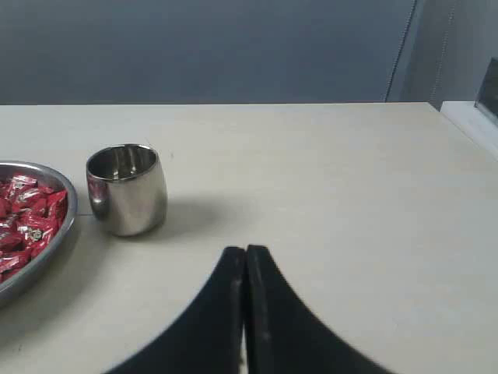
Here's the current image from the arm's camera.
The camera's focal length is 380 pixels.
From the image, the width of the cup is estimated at 7.2 centimeters.
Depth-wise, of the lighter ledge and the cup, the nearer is the cup.
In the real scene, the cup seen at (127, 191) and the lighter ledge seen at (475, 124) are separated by 54.0 centimeters, point to point.
